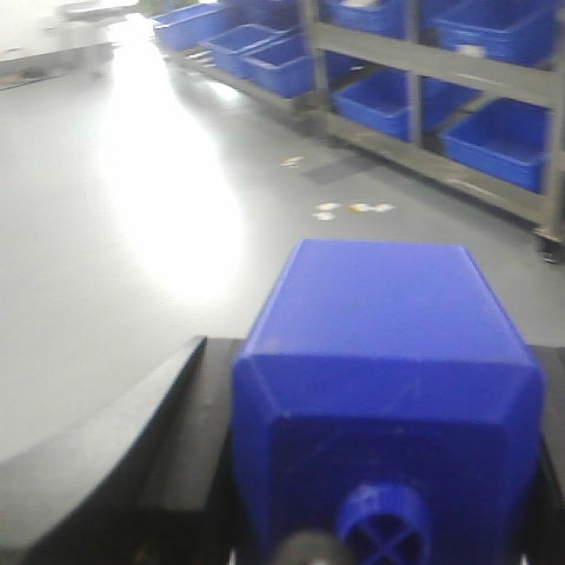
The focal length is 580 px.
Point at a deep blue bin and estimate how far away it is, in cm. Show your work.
Position in the image: (389, 383)
Edge pixels: (234, 399), (541, 407)
Apparent size = √((541 - 234)² + (407 - 399)²) = 307 px
Real size ≈ 4.2 cm
Distance from the camera = focal length · real size / apparent size = 580 · 4.2 / 307 = 7.9 cm
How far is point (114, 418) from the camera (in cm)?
8.4
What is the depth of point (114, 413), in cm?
8.7
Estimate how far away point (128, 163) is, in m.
2.848
